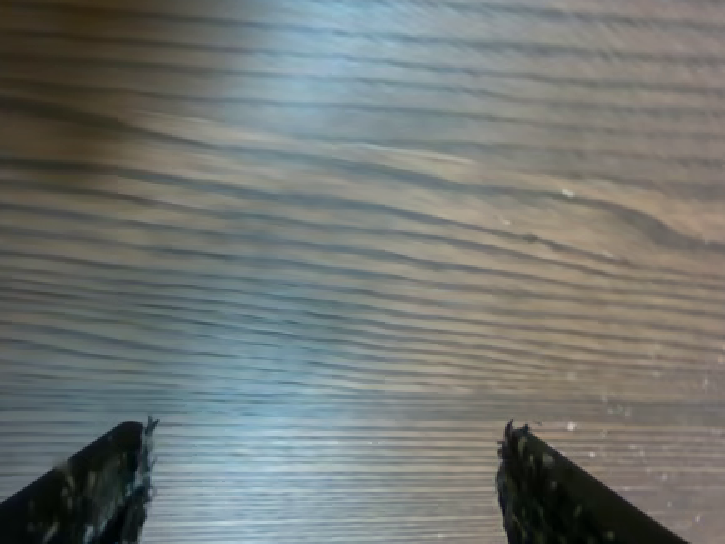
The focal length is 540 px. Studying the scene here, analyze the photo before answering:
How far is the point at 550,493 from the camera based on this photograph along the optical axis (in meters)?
0.08

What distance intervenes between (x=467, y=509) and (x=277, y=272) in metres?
0.12

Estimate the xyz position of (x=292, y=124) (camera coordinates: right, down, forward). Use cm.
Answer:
(-1.6, -3.4, 12.4)

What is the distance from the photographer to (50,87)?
108mm

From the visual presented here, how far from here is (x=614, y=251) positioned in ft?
0.54

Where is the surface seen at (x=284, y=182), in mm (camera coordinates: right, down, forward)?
(-19, -22, 130)

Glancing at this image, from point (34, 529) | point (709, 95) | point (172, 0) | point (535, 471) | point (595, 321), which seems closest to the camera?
point (34, 529)

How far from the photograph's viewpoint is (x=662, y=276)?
174mm

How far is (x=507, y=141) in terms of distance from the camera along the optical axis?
0.14 m

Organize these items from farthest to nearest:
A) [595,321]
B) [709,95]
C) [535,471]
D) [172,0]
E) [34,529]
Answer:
[595,321], [709,95], [172,0], [535,471], [34,529]

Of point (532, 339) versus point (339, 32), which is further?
point (532, 339)

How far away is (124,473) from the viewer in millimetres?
83

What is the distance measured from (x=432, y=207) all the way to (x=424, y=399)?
6.3 centimetres

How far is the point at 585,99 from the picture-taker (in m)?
0.14

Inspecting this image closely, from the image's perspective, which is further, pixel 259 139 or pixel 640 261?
pixel 640 261

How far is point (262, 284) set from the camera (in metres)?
0.14

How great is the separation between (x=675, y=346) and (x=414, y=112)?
0.420 feet

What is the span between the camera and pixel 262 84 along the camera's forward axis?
0.391ft

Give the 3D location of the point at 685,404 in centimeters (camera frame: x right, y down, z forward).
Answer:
(11.8, 4.9, 20.5)

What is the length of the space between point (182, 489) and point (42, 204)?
0.09m

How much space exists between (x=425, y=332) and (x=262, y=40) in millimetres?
90

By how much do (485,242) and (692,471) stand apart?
15.0 centimetres

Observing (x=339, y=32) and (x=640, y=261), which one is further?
(x=640, y=261)
